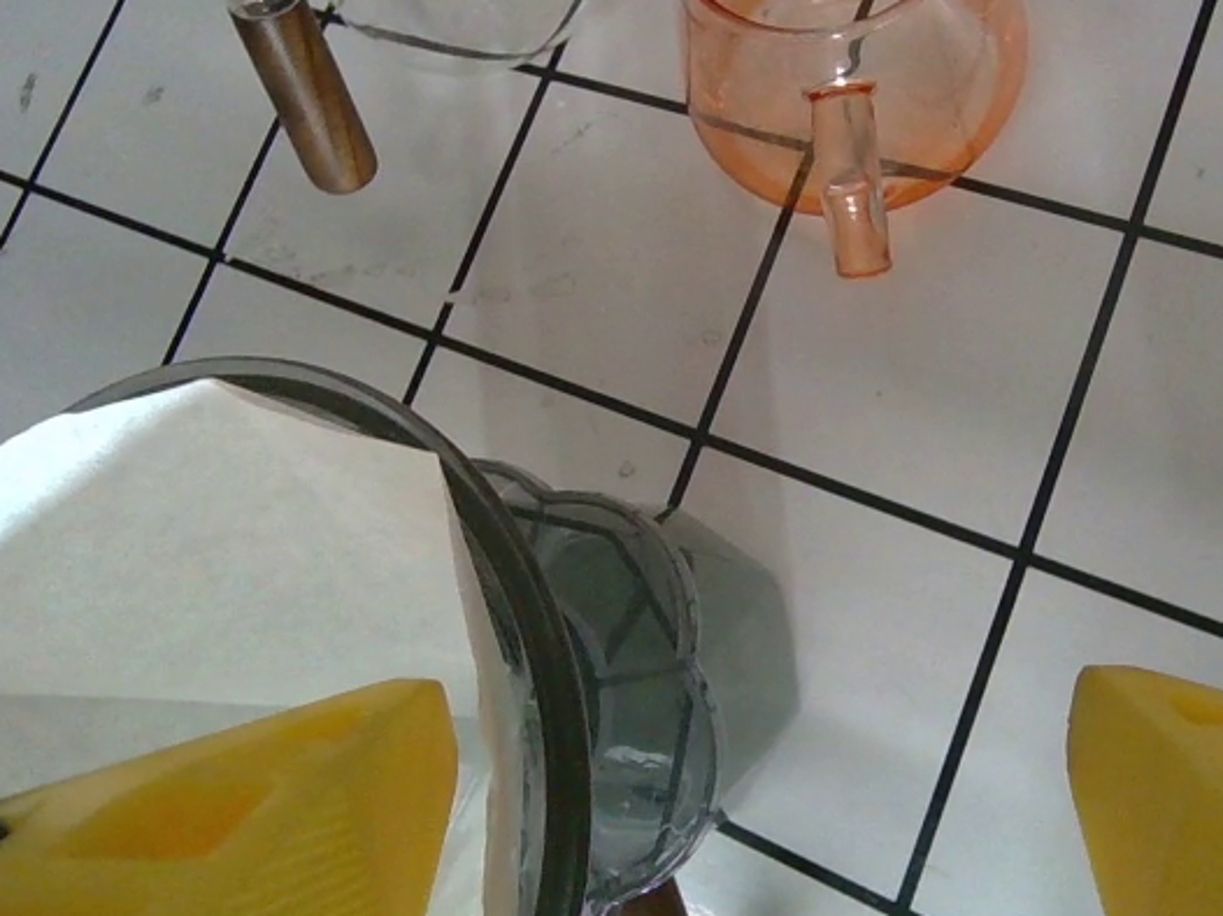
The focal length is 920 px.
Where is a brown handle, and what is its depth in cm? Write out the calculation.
Position in the image: (284, 43)
Endpoints: (272, 14), (355, 189)
Size in pixels = √((355 − 272)² + (189 − 14)²) = 194 px
Physical size ≈ 5.6 cm
Distance = focal length × physical size / size in pixels = 920 × 5.6 / 194 = 26.6 cm
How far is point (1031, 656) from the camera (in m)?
0.248
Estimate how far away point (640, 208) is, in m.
0.301
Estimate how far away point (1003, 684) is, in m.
0.248
